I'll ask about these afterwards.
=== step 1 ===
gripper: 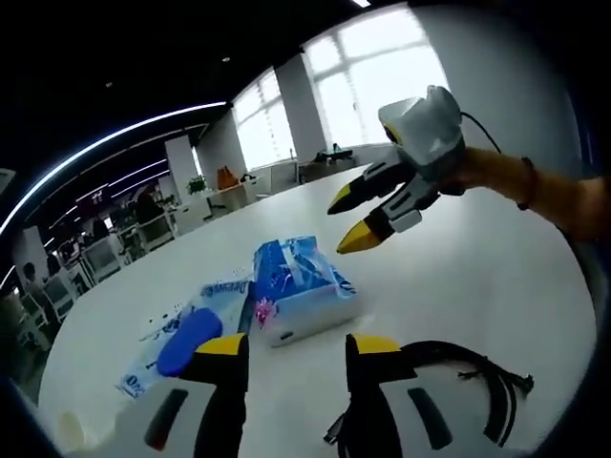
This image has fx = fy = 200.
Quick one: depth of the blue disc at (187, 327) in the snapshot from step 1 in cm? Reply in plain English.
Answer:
The camera's distance to the blue disc at (187, 327) in the snapshot from step 1 comes out to 21.4 centimetres.
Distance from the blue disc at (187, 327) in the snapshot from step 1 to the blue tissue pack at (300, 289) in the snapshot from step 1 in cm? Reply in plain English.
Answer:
In the real scene, the blue tissue pack at (300, 289) in the snapshot from step 1 and the blue disc at (187, 327) in the snapshot from step 1 are separated by 16.4 centimetres, point to point.
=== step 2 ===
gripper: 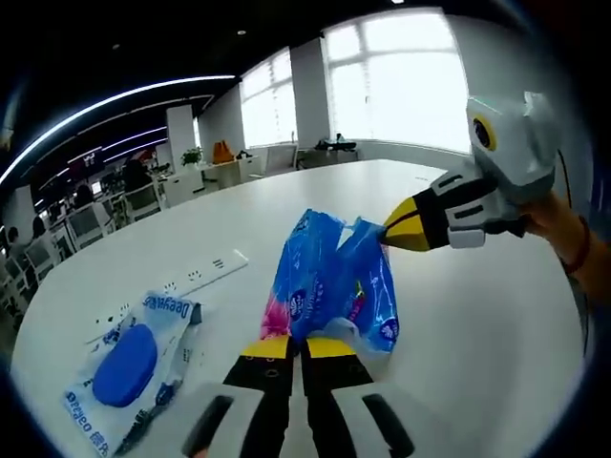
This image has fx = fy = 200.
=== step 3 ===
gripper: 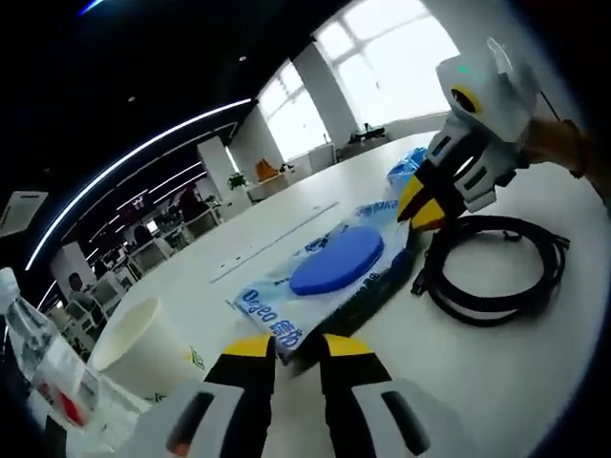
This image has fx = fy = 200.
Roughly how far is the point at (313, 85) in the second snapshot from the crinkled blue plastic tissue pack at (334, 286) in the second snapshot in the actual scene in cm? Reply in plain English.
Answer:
The straight-line distance between the point at (313, 85) in the second snapshot and the crinkled blue plastic tissue pack at (334, 286) in the second snapshot is 298.3 centimetres.
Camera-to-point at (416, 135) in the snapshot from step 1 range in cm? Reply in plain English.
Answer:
The point at (416, 135) in the snapshot from step 1 is at a depth of 13.8 centimetres.
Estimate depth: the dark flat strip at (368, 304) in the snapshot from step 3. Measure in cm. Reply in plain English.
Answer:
The range from the camera to the dark flat strip at (368, 304) in the snapshot from step 3 is 14.5 centimetres.
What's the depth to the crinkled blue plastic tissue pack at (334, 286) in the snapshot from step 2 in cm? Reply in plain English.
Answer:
Seen from the camera, the crinkled blue plastic tissue pack at (334, 286) in the snapshot from step 2 lies at a depth of 12.5 centimetres.
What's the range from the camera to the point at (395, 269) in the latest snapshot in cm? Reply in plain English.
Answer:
The camera's distance to the point at (395, 269) in the latest snapshot comes out to 15.1 centimetres.
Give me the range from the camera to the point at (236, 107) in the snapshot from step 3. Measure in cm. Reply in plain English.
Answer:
From the lens, the point at (236, 107) in the snapshot from step 3 is about 397.7 centimetres away.
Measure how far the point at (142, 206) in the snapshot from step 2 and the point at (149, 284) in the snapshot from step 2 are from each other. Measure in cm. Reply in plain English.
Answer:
Straight-line distance, the point at (142, 206) in the snapshot from step 2 to the point at (149, 284) in the snapshot from step 2: 228.9 centimetres.
